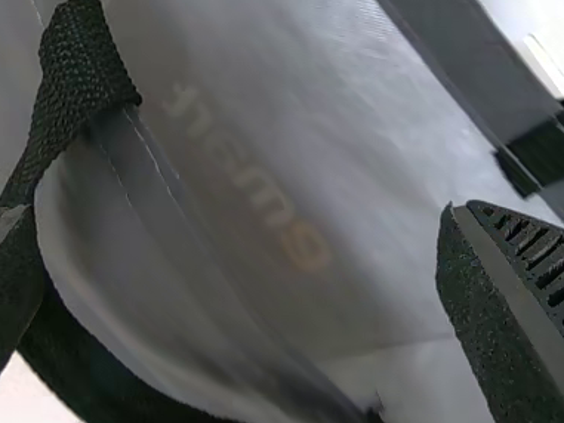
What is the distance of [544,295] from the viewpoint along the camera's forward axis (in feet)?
0.278

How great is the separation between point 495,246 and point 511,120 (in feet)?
0.506

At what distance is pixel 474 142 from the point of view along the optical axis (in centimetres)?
24.5

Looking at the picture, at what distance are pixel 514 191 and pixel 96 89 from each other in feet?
0.621

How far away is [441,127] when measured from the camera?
248 millimetres

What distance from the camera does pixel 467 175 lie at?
0.253 meters

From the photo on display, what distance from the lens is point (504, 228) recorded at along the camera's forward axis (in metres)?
0.103

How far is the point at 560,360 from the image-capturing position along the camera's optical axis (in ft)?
0.239

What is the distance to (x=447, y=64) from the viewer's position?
0.769ft

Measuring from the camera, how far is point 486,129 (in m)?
0.240

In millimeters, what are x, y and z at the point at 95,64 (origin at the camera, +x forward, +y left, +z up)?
(126, 41, 32)

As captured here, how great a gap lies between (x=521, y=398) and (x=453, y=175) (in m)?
0.184

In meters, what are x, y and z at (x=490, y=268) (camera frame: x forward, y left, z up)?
(0.092, -0.033, -0.009)

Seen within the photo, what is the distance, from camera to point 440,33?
0.230 meters

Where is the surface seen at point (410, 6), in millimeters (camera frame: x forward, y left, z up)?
(229, -52, 82)
